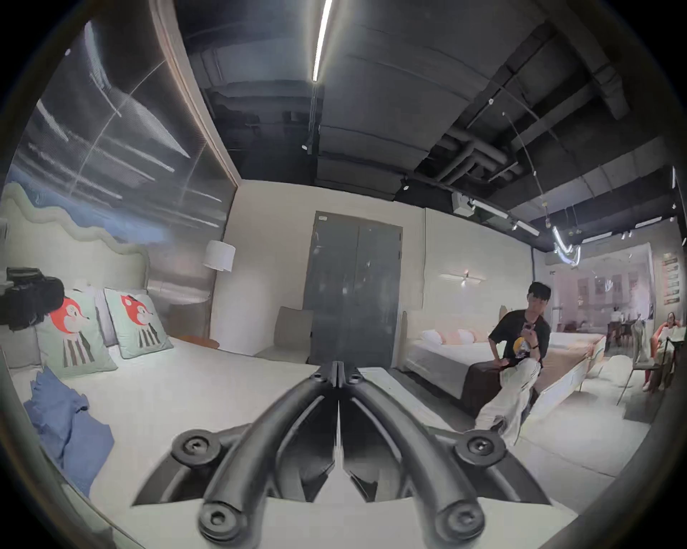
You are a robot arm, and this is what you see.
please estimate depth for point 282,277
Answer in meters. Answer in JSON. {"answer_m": 2.83}
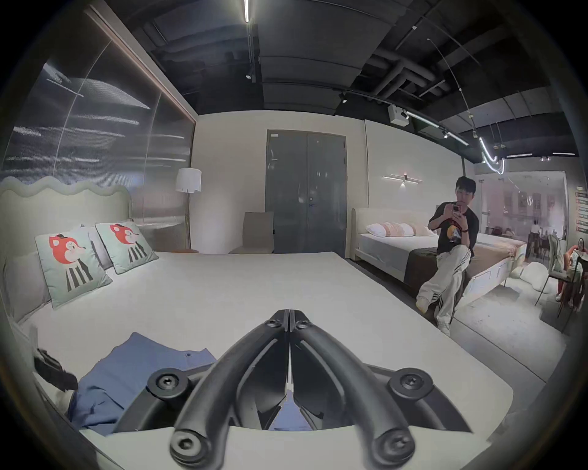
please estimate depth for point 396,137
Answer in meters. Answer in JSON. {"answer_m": 2.92}
